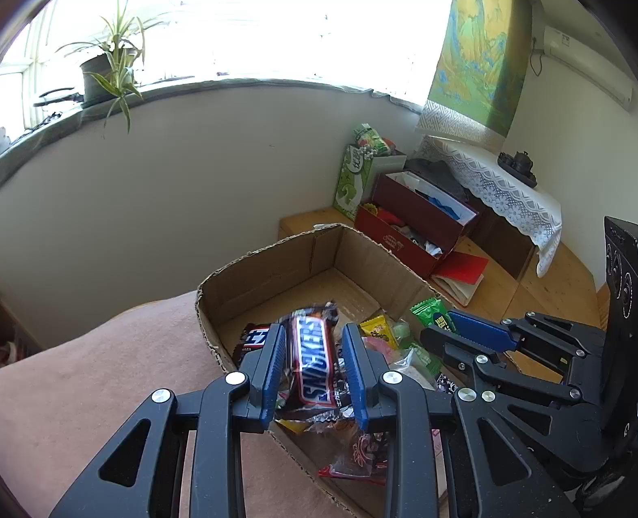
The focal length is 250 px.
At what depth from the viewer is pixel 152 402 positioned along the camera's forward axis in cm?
5.6

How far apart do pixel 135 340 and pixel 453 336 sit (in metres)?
0.261

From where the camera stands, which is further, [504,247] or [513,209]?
[504,247]

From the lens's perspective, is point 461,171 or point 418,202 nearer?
point 418,202

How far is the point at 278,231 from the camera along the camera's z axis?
2.653 ft

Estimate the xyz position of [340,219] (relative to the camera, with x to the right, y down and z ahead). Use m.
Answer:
(0.071, -0.135, 0.840)

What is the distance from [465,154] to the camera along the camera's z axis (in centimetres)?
81.9

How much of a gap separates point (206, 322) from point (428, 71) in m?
1.019

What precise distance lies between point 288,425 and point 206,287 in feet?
0.387

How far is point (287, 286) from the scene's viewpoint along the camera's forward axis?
25.4 cm

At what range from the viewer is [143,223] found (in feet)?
1.612

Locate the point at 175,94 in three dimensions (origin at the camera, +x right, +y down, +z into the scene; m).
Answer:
(-0.290, -0.339, 0.366)

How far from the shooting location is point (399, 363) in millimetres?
165

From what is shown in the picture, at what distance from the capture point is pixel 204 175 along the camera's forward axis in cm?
53.1

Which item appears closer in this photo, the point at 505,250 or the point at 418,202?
the point at 418,202

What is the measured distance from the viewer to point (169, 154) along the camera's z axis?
0.443 m

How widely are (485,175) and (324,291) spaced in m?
0.897

